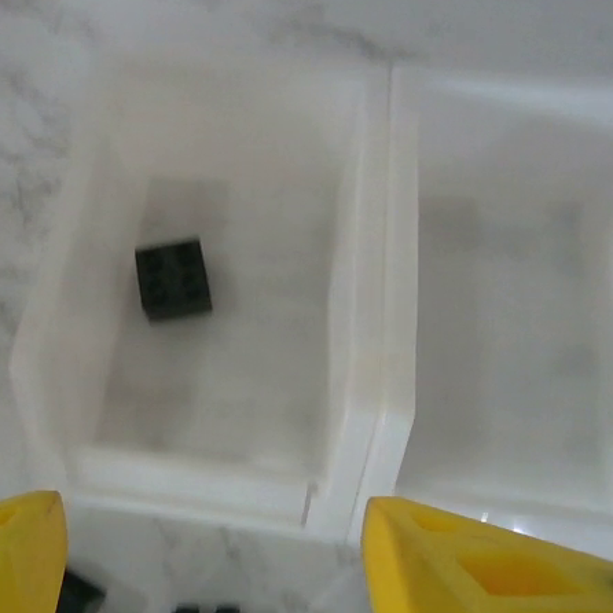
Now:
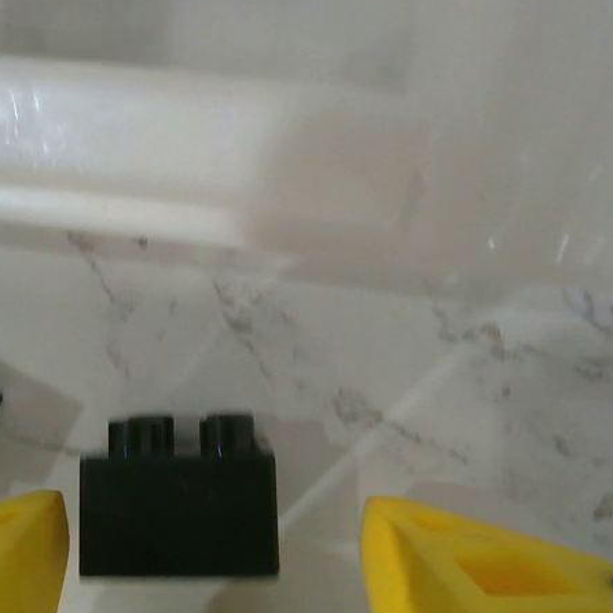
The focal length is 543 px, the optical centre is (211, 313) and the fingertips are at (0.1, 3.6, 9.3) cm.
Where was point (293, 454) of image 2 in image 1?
out of view
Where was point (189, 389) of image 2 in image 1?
[206, 589]
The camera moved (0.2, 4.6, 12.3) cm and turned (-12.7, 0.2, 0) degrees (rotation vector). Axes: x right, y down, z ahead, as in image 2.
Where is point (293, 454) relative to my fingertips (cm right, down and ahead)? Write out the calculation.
Match in image 1: out of view, so can't triangulate
Depth by eye ≈ 11.5 cm
Right of the camera = (x − centre x) × depth ÷ focal length = (293 − 211) × 11.5 ÷ 543 = 1.7 cm
Down from the camera = (y − centre y) × depth ÷ focal length = (454 − 313) × 11.5 ÷ 543 = 3.0 cm
From the fingertips = (right, down, depth) − fingertips = (1.7, 3.0, 11.5) − (0.1, 3.6, 9.3) = (1.6, -0.6, 2.2) cm
Between the fingers? no
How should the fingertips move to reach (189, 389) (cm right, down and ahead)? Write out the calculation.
Match in image 1: (206, 589)
Lens distortion: too large to triangulate
Depth by eye ≈ 11.8 cm
Right of the camera = (x − centre x) × depth ÷ focal length = (189 − 211) × 11.8 ÷ 543 = -0.5 cm
Down from the camera = (y − centre y) × depth ÷ focal length = (389 − 313) × 11.8 ÷ 543 = 1.7 cm
From the fingertips = (right, down, depth) − fingertips = (-0.5, 1.7, 11.8) − (0.1, 3.6, 9.3) = (-0.6, -1.9, 2.5) cm
Between the fingers? no
